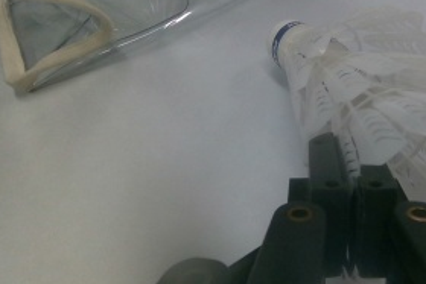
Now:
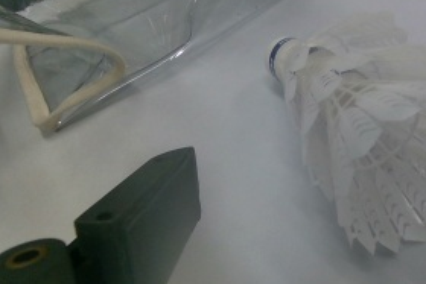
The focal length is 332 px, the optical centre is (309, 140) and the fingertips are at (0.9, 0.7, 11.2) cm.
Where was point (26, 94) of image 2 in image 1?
[1, 47]
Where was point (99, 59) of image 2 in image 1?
[85, 18]
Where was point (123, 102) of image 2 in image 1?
[108, 69]
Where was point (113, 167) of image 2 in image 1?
[88, 141]
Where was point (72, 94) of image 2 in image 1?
[52, 53]
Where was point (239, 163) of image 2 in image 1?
[228, 152]
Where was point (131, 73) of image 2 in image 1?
[119, 38]
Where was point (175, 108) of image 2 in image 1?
[163, 83]
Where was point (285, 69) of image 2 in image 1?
[292, 56]
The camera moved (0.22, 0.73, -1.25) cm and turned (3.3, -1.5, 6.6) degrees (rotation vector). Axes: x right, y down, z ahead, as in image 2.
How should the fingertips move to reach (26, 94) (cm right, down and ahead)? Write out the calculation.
Same point in image 1: (1, 47)
Lens distortion: small, but the point shifts too little to triangulate reliably
Depth ≈ 23.4 cm
Right of the camera ≈ -20.2 cm
Down from the camera ≈ -3.3 cm
From the fingertips = (right, down, depth) - fingertips = (-20.2, -3.3, 23.4) - (0.9, 0.7, 11.2) = (-21.1, -4.0, 12.2) cm
Between the fingers? no
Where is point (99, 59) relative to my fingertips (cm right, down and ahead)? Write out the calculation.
Same point in image 1: (85, 18)
Lens distortion: small
With the camera's turn undone = (85, 18) rotated by (-3.3, 1.5, -6.6) degrees = (90, 66)
Disparity in x = 90 - 99 = -9 px, too small to triangulate
Depth ≈ 24.4 cm
Right of the camera ≈ -15.6 cm
Down from the camera ≈ -6.0 cm
From the fingertips = (right, down, depth) - fingertips = (-15.6, -6.0, 24.4) - (0.9, 0.7, 11.2) = (-16.5, -6.7, 13.2) cm
Between the fingers? no
